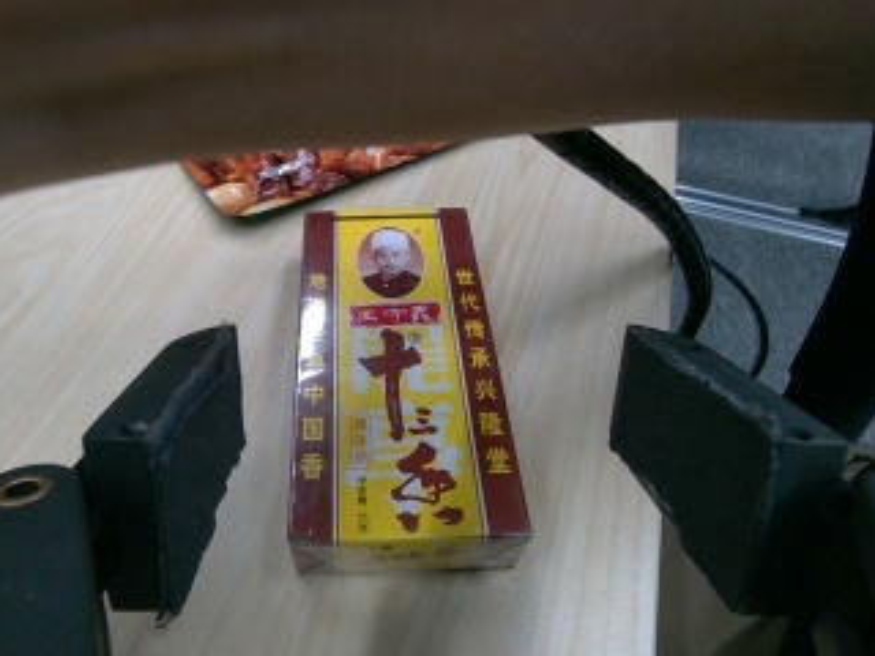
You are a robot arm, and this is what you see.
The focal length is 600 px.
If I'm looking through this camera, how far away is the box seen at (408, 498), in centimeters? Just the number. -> 14.5
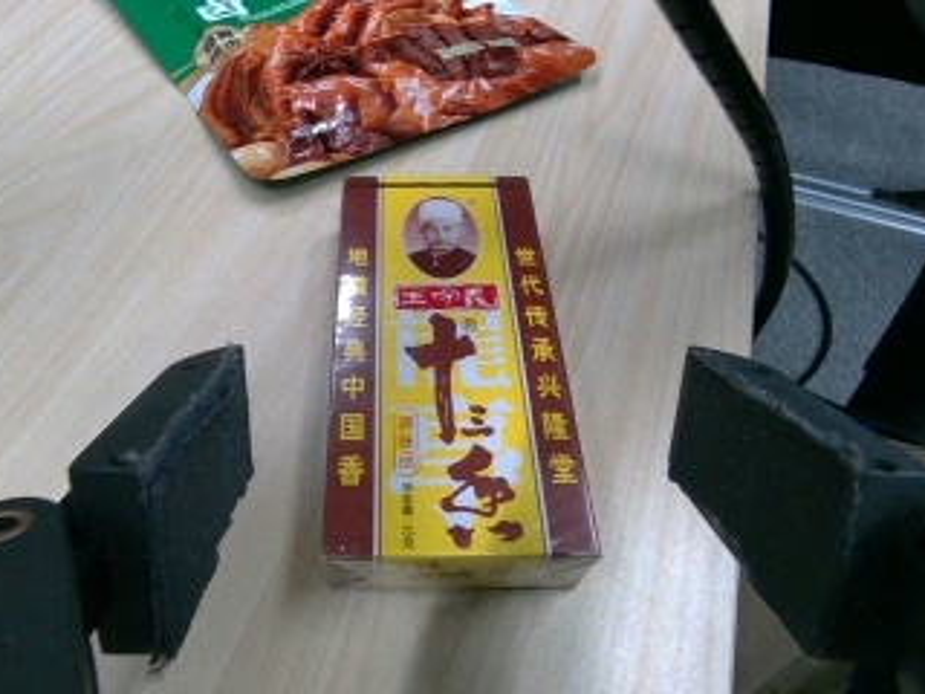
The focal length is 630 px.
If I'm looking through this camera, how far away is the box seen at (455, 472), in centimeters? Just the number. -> 13.9
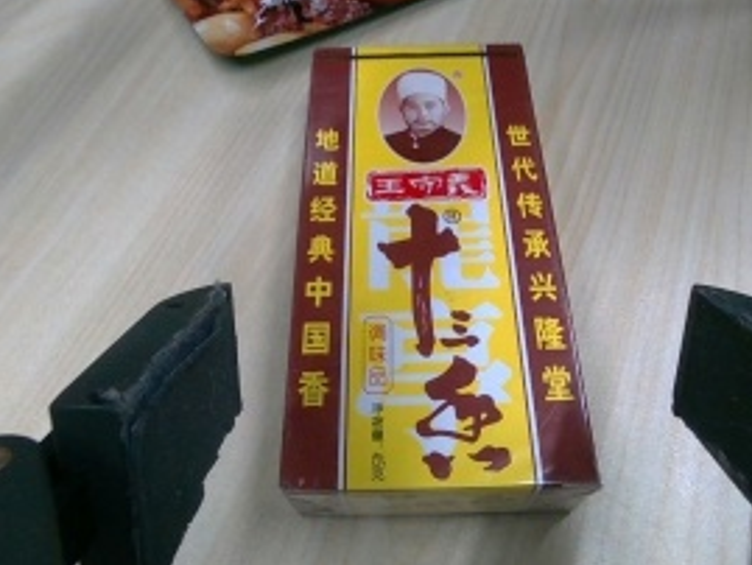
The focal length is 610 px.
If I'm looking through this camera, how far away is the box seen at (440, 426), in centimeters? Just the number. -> 11.3
